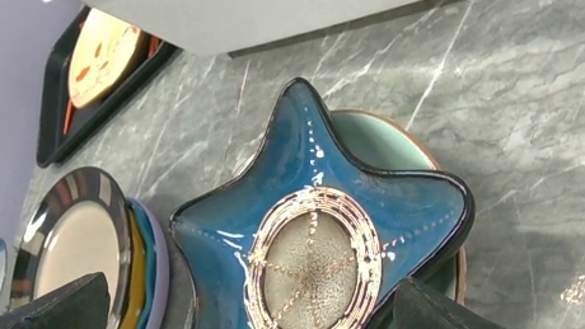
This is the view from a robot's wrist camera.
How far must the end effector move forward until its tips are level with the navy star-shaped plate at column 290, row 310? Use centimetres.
7.1 cm
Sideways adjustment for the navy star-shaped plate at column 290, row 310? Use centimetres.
right: 2.0 cm
